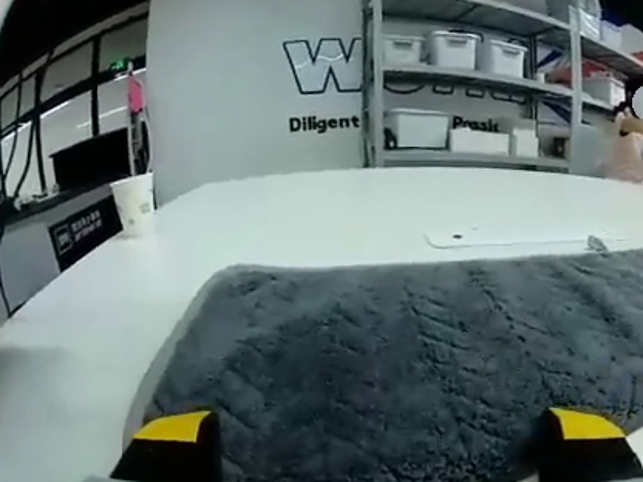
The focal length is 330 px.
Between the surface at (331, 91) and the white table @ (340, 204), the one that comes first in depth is the white table @ (340, 204).
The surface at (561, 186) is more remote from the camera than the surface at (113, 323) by 41.8 cm.
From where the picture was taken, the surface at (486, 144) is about 209.5 cm away.
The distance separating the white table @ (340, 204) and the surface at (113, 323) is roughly 35.4 cm.
